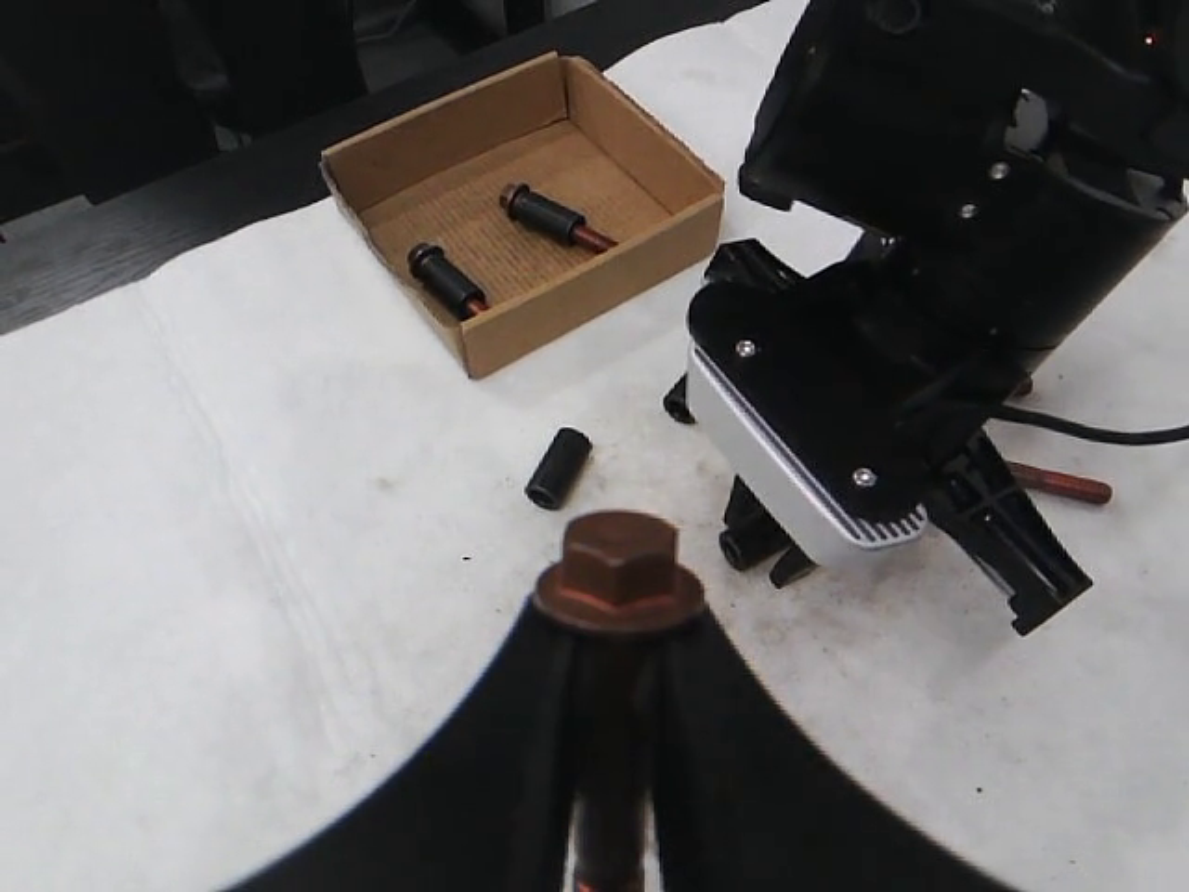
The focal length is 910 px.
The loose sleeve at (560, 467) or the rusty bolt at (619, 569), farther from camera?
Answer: the loose sleeve
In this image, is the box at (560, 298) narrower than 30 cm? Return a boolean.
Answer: true
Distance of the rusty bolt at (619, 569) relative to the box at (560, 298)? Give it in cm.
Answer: roughly 33.5 cm
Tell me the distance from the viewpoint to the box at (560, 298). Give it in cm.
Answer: roughly 43.3 cm
